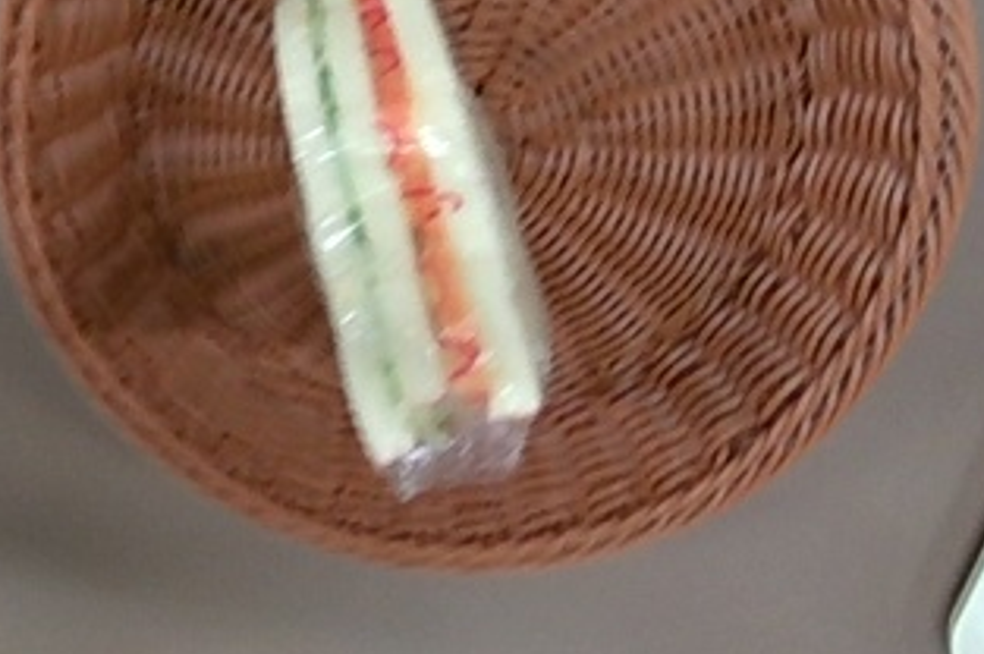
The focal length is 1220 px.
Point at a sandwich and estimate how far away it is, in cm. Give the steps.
Position in the image: (410, 224)
Edges: (309, 240), (504, 191)
Size in pixels = √((504 - 309)² + (240 - 191)²) = 201 px
Actual size ≈ 5.6 cm
Distance = focal length × actual size / size in pixels = 1220 × 5.6 / 201 = 34.0 cm
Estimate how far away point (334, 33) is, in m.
0.359
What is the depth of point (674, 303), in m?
0.423
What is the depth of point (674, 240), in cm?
41.4
